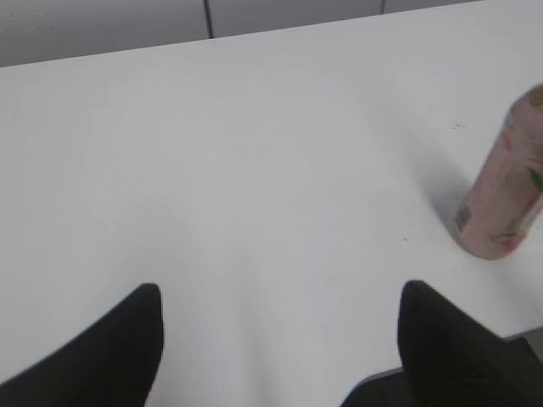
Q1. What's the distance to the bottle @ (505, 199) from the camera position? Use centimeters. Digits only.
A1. 28.2

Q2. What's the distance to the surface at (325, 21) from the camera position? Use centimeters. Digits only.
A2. 69.8

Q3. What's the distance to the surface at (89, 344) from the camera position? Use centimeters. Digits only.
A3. 8.4

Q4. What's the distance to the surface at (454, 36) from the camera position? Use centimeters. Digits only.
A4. 58.4

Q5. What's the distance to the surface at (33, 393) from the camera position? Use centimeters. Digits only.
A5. 6.9

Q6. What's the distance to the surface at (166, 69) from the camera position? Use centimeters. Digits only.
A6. 54.3

